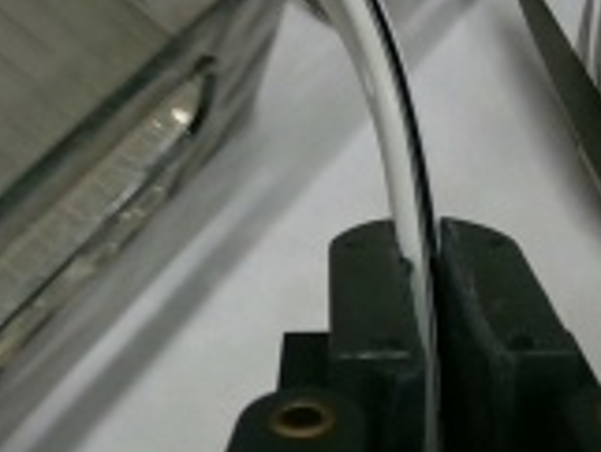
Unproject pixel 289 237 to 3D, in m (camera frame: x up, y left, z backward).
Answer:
(-0.003, 0.003, -0.218)

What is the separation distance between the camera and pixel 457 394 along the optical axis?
3.36 inches

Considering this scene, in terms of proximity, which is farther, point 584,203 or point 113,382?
point 584,203

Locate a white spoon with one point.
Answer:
[382,102]

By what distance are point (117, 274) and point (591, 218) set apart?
5.45 inches

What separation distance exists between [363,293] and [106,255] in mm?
122

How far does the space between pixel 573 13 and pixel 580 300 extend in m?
0.10

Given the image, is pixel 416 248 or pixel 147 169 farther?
pixel 147 169

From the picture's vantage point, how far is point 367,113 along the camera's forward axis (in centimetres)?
23.9

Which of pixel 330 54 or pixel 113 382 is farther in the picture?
pixel 330 54

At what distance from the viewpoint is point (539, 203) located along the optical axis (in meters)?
0.24

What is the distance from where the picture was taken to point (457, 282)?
8.8cm

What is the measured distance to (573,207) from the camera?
0.24 m

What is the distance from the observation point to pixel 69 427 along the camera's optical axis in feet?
0.62

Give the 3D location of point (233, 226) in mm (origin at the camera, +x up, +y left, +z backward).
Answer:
(0, 17, -216)

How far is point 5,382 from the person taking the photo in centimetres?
18.9

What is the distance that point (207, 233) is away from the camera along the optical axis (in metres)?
0.21

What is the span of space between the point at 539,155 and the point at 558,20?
0.05m
